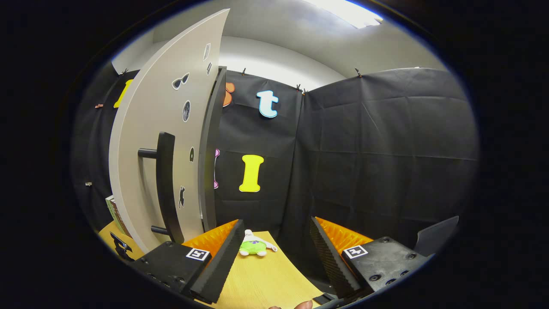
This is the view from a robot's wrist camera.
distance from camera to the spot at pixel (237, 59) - 91 cm
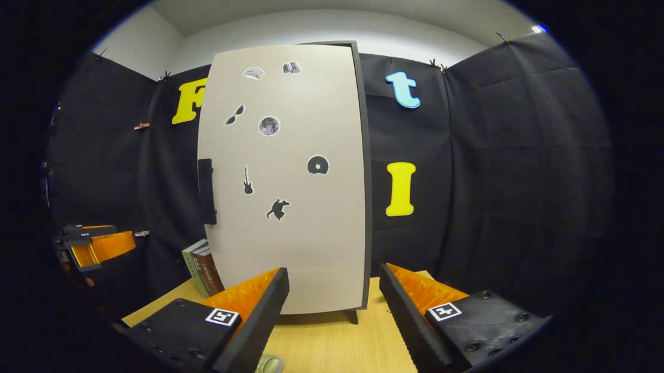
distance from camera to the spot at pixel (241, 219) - 36 cm
